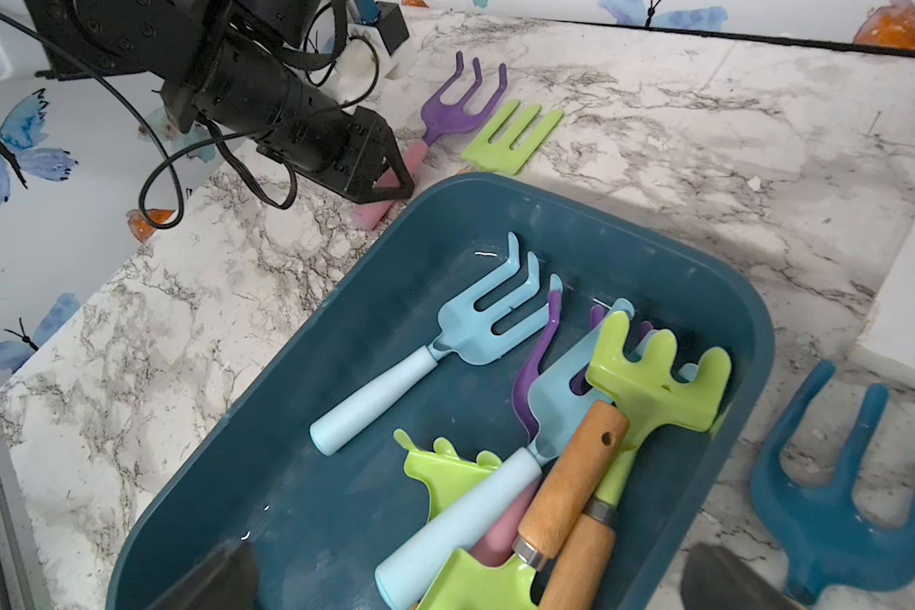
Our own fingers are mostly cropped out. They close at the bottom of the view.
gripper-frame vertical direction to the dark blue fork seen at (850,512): down
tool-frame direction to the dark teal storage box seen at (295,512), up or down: down
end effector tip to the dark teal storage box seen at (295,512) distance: 27 cm
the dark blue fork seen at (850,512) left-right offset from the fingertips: right by 19 cm
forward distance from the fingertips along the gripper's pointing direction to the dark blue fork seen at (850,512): 10 cm
